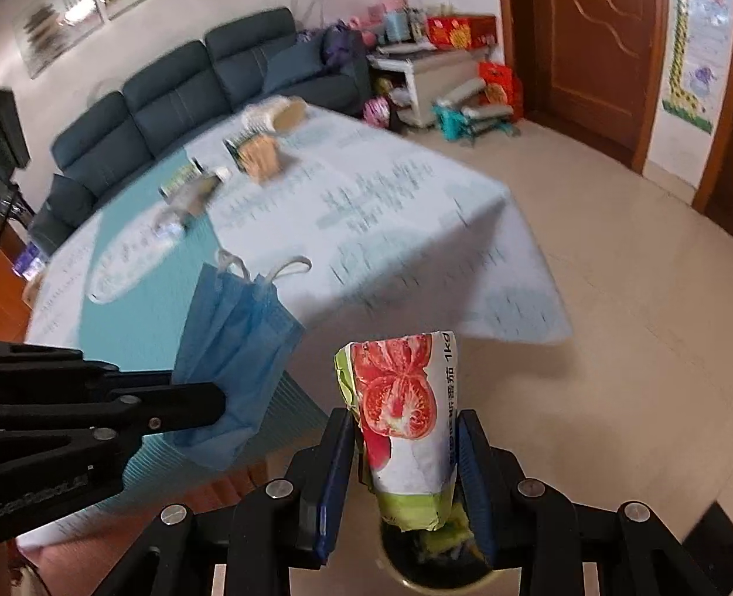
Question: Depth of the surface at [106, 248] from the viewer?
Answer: approx. 417 millimetres

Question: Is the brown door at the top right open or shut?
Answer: The brown door appears to be shut.

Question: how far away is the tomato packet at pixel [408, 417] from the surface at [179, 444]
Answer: approx. 105 millimetres

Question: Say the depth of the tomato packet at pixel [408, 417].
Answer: approx. 97 millimetres

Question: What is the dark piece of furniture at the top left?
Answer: A sofa

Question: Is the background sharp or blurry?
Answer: The background is somewhat blurry.

